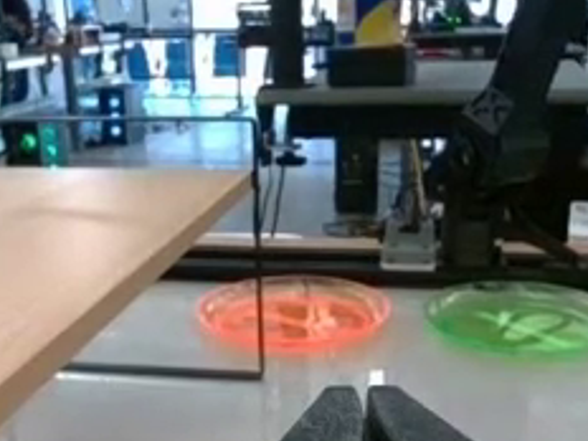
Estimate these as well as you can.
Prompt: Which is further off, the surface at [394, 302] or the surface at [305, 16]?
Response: surface at [305, 16]

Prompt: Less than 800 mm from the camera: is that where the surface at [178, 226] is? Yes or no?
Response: yes

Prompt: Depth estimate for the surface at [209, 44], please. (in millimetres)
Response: 4687

